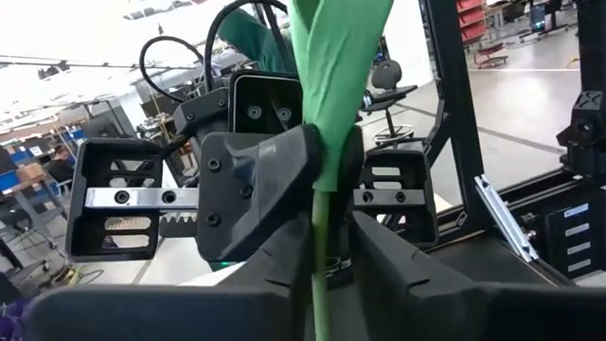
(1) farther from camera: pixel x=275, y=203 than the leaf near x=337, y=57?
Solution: yep
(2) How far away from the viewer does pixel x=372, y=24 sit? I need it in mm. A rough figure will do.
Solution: 69 mm
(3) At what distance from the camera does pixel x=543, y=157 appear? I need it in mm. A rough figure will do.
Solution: 2492 mm
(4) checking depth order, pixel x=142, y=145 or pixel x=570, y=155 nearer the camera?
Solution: pixel x=142, y=145
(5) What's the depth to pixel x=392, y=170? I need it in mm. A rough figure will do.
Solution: 187 mm
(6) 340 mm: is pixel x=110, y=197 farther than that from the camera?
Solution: nope
